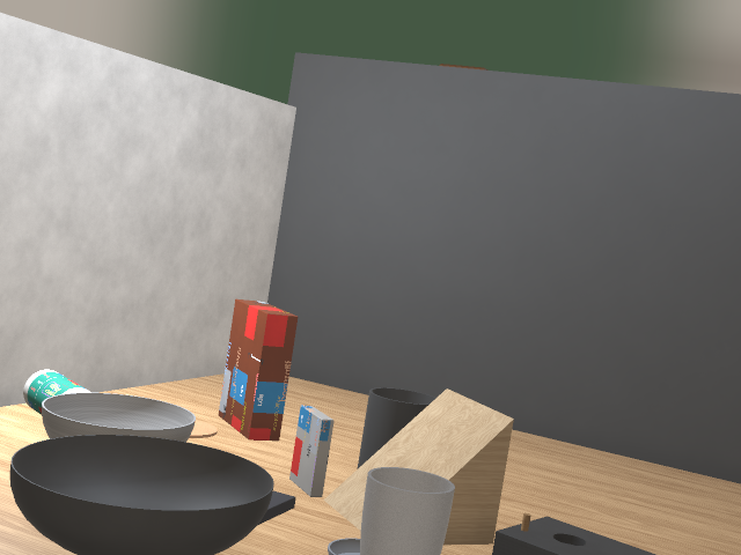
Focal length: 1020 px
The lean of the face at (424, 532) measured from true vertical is 3°.
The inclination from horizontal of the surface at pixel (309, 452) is 90°.
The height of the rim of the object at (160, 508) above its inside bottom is 2.6 inches.
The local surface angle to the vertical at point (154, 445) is 4°.
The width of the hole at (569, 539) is 1.4 inches.
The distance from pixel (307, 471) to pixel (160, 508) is 8.4 inches.
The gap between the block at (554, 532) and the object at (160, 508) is 9.5 inches.
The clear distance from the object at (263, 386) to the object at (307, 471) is 6.8 inches.
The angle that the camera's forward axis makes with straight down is 86°.
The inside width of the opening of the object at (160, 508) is 8.9 inches.
